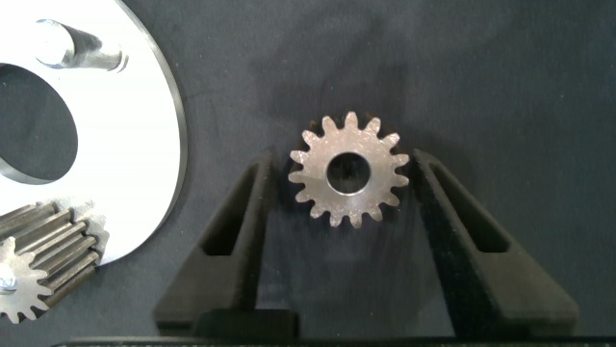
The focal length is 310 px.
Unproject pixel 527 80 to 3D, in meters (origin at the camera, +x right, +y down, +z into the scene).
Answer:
(0.082, -0.035, 0.117)

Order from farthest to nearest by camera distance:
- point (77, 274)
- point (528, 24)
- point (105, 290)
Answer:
point (105, 290) > point (77, 274) > point (528, 24)

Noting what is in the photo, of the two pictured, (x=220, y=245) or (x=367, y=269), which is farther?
(x=367, y=269)

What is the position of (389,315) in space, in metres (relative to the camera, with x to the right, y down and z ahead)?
(0.039, 0.071, 0.156)

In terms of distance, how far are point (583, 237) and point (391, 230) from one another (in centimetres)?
8.3

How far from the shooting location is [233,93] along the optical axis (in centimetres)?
12.7

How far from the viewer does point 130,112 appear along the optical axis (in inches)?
4.89

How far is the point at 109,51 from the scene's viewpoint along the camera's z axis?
0.368ft

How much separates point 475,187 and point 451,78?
1.84 inches

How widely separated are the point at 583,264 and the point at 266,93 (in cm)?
15.8

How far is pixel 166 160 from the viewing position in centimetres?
13.0

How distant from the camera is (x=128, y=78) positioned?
0.12 metres

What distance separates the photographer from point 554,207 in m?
0.13

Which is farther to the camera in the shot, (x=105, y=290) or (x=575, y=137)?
(x=105, y=290)

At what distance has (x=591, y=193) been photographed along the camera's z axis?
0.422 feet

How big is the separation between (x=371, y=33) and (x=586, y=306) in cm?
15.9

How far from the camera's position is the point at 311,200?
0.14 meters

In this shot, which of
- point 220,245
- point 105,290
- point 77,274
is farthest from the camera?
point 105,290

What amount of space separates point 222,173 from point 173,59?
0.165ft

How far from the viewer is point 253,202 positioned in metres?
0.09

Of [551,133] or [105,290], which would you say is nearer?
[551,133]

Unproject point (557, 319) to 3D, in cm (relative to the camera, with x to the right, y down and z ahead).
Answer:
(4.9, 2.9, 6.2)

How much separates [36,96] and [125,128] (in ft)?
0.14
